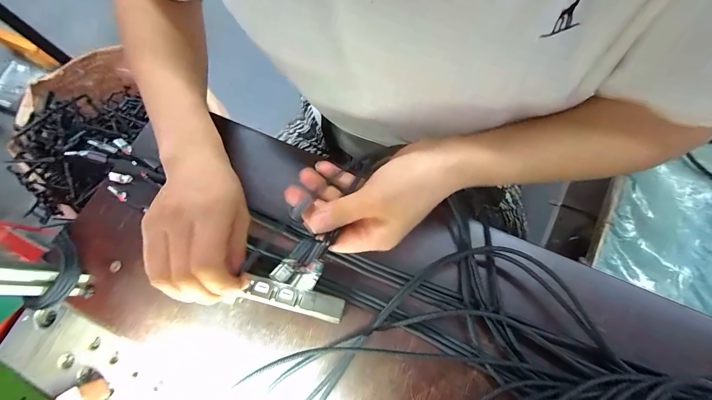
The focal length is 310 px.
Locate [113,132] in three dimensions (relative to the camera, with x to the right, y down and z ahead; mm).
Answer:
(-366, -102, 469)

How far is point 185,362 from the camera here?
269 millimetres

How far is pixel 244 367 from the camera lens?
0.263 m

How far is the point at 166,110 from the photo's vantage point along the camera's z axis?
0.869 feet

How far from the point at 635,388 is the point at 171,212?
33.8 cm

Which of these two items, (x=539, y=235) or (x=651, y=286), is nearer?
(x=651, y=286)

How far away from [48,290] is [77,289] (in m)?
0.025

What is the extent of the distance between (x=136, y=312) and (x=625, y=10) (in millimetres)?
419

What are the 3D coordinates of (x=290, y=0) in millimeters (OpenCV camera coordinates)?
(-42, -128, 199)

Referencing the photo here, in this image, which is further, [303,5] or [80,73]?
[80,73]

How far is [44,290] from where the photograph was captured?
0.263m

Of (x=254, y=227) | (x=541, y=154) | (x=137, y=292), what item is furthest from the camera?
(x=137, y=292)

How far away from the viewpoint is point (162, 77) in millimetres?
266

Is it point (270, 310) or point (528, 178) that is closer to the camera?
point (528, 178)

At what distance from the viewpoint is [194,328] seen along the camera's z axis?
27.6cm

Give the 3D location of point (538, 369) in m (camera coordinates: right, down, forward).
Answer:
(0.141, 0.132, 0.240)

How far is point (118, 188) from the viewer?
0.316m

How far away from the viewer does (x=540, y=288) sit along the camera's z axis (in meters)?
0.275

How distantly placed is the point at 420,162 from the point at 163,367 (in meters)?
0.279

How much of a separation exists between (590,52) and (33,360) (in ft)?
1.640

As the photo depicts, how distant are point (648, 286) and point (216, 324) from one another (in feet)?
1.291

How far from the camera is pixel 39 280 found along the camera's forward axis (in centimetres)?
25.9

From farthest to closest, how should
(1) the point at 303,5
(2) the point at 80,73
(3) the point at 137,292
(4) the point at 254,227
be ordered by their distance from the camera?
(2) the point at 80,73 > (3) the point at 137,292 > (4) the point at 254,227 > (1) the point at 303,5
